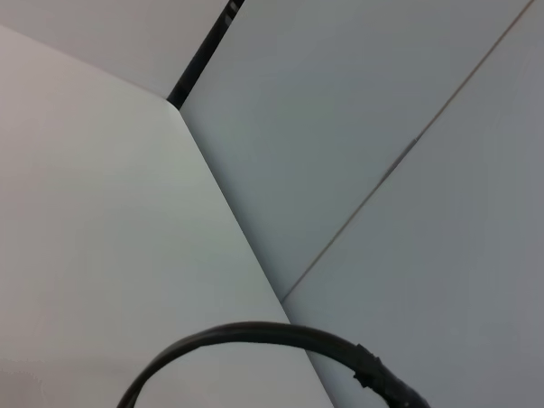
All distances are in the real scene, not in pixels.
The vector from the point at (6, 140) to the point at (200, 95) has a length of 344 mm.
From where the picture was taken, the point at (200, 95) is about 775 mm away.
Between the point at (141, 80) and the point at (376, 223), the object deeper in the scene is the point at (141, 80).
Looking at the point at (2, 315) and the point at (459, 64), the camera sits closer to the point at (2, 315).
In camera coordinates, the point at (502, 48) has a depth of 435 mm.
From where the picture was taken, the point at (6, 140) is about 470 mm away.
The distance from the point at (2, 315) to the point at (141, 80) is 494 mm.
